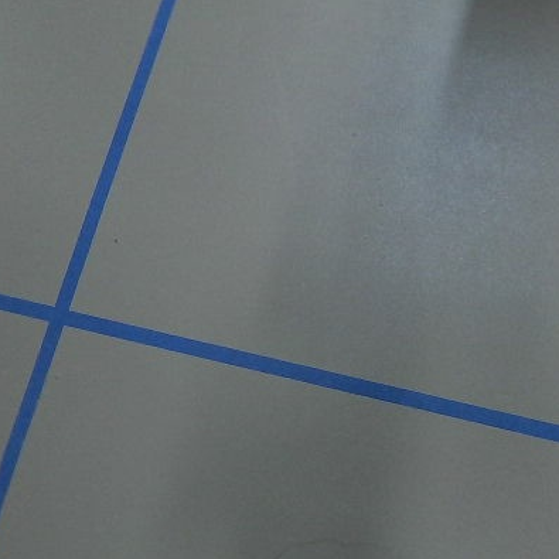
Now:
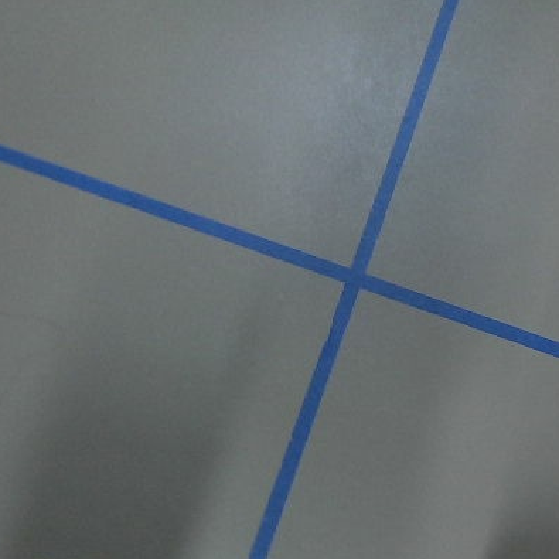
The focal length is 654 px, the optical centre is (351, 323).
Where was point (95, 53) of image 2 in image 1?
[380, 258]
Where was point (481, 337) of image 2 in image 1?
out of view
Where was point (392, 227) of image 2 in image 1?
out of view
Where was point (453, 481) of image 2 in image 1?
out of view
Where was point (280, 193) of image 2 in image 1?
out of view
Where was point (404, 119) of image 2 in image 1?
out of view
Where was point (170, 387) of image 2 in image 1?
out of view
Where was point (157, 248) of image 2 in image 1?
[476, 456]
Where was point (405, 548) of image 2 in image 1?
out of view
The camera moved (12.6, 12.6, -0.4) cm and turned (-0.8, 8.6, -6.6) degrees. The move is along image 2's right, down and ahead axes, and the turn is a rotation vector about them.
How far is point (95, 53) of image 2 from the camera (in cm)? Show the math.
Match in image 1: (380, 258)
Lens distortion: small
With the camera's turn undone = (380, 258) rotated by (0.8, -8.6, 6.6) degrees = (290, 247)
Shift in x = 290 - 95 = 195 px
Pixels from centre = 290 - 351 = -61 px
Depth = (focal length × move right - pixels from centre × move ahead) / shift = (654 × 12.6 - (-61) × (-0.4)) / 195 = (8240.4 - 24.4) / 195 = 8216 / 195 = 42.1 cm
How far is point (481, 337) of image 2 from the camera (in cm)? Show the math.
Match in image 1: out of view, so can't triangulate
Depth by eye ≈ 42.2 cm
